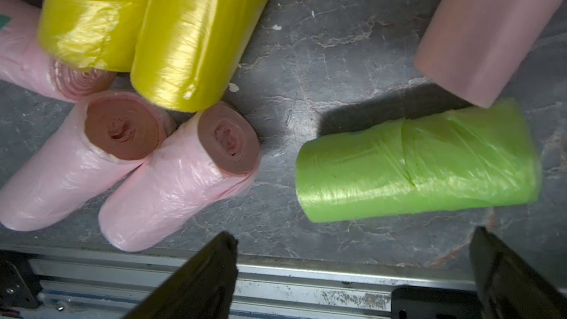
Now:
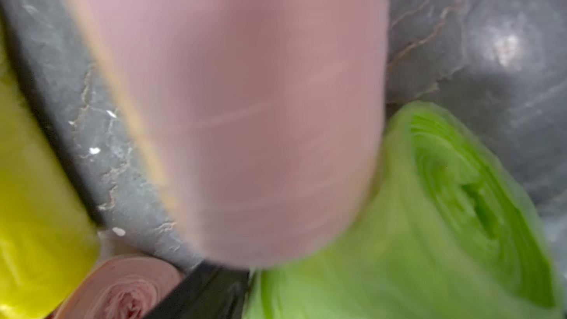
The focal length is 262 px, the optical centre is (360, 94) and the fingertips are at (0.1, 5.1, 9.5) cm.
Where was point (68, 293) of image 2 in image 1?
[202, 108]
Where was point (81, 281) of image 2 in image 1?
[209, 105]
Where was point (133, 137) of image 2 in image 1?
[314, 33]
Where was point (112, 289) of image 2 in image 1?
[222, 121]
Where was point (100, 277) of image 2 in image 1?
[216, 110]
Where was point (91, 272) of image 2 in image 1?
[213, 103]
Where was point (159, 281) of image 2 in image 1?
[247, 134]
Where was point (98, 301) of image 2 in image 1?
[215, 123]
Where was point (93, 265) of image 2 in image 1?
[219, 99]
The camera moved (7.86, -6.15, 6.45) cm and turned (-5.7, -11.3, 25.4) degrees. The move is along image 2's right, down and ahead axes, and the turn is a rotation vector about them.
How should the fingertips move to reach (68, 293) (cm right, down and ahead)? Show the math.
Same point in image 1: (202, 108)
Lens distortion: small
Without the rotation = (202, 108) rotated by (5.7, 11.3, -25.4) degrees = (279, 132)
Shift in x = 279 − 68 = 211 px
Pixels from centre = 279 − 360 = -81 px
Depth = (focal length × move right − pixels from centre × move ahead) / shift = (262 × 7.86 − (-81) × 6.45) / 211 = (2059.32 − (-522.45)) / 211 = 2581.77 / 211 = 12.2 cm
Right of the camera ≈ -13.6 cm
Down from the camera ≈ 8.7 cm
Offset = (right, down, depth) − fingertips = (-13.6, 8.7, 12.2) − (0.1, 5.1, 9.5) = (-13.7, 3.6, 2.7) cm
Would the fingertips close on that exact spot? no
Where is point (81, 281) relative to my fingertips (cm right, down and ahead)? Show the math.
Same point in image 1: (209, 105)
Lens distortion: small
Without the rotation = (209, 105) rotated by (5.7, 11.3, -25.4) degrees = (283, 127)
Shift in x = 283 − 81 = 202 px
Pixels from centre = 283 − 360 = -77 px
Depth = (focal length × move right − pixels from centre × move ahead) / shift = (262 × 7.86 − (-77) × 6.45) / 202 = (2059.32 − (-496.65)) / 202 = 2555.97 / 202 = 12.7 cm
Right of the camera ≈ -13.5 cm
Down from the camera ≈ 8.5 cm
Offset = (right, down, depth) − fingertips = (-13.5, 8.5, 12.7) − (0.1, 5.1, 9.5) = (-13.6, 3.4, 3.2) cm
Would the fingertips close on that exact spot? no
